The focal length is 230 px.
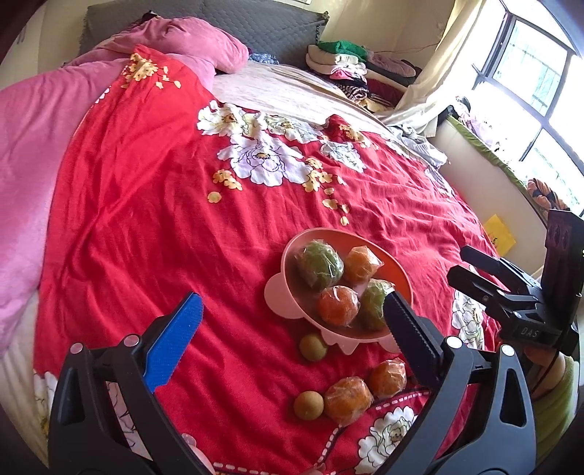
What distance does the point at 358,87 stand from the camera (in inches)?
53.70

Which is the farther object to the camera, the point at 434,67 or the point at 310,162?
the point at 434,67

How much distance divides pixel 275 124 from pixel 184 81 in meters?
0.228

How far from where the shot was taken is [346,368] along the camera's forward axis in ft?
0.595

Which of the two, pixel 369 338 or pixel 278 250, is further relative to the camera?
pixel 278 250

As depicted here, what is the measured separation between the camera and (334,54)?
4.190 ft

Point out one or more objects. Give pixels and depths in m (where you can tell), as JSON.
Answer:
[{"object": "red bedspread", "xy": [164, 219], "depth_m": 0.216}, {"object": "pink blanket", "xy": [29, 146]}, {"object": "pink footed bowl", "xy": [317, 231], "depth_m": 0.262}]

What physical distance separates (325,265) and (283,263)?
0.040 metres

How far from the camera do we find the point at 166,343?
0.072m

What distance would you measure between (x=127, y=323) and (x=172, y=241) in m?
0.095

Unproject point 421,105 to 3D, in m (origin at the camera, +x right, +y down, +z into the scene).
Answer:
(0.963, -0.951, 1.257)

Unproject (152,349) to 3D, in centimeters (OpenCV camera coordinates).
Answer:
(-5.0, 4.1, 6.2)

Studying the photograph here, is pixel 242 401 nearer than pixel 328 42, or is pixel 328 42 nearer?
pixel 242 401

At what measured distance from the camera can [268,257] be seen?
0.233 meters

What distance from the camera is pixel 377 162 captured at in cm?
48.5

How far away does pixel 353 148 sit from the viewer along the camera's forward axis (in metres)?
0.461

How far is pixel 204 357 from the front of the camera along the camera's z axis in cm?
14.6

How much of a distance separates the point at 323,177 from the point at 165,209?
0.784 feet
